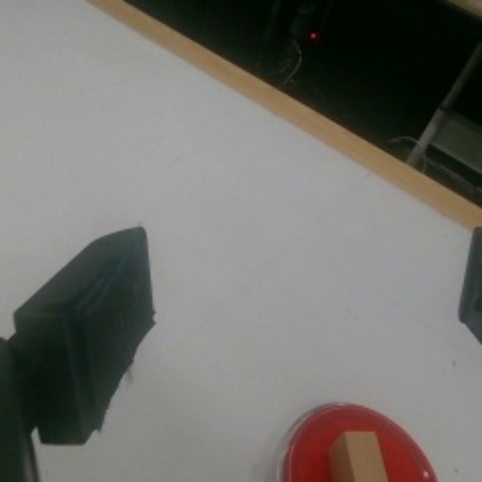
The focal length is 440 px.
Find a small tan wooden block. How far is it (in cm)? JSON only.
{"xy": [354, 456], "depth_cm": 17.6}
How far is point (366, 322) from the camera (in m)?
0.284
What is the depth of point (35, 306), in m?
0.066
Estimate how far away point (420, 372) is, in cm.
26.7
